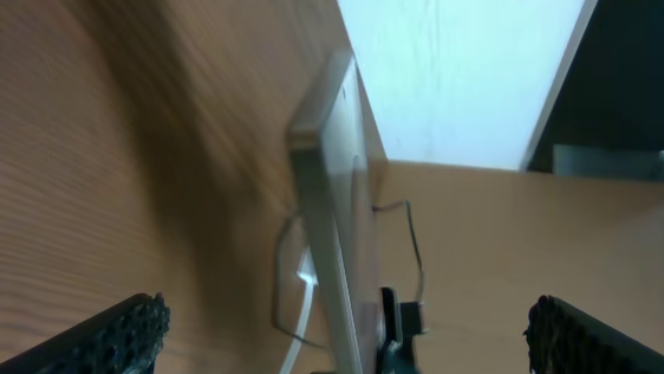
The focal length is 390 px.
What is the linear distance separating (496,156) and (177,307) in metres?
0.849

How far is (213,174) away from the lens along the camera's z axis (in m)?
0.370

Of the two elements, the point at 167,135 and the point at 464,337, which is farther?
the point at 464,337

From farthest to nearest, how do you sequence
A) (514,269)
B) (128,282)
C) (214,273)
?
(514,269), (214,273), (128,282)

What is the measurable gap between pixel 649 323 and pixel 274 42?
94.5 cm

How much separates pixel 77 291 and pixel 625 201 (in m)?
1.071

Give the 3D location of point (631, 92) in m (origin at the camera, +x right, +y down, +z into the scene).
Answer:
(0.763, -0.240, 0.930)

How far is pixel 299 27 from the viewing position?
1.602ft

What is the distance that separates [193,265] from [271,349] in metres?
0.249

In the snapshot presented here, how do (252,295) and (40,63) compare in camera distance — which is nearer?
(40,63)

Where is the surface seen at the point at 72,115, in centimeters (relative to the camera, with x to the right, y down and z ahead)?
(-15.4, -4.3, 23.4)

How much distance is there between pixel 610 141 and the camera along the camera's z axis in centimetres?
106.3

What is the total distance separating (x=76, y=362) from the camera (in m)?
0.070

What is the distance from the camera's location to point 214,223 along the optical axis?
38.4 centimetres

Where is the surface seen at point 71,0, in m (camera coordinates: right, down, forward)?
(-0.148, -0.106, 0.222)

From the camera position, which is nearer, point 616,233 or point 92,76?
point 92,76

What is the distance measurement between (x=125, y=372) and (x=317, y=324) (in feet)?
2.231

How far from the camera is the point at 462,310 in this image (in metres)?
0.904

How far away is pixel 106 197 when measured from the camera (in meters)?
0.265

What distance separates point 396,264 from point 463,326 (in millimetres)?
214

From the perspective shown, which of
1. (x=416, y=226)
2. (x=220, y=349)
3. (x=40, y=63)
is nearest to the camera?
(x=40, y=63)

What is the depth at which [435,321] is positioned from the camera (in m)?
0.913

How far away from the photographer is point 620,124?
1.011 meters
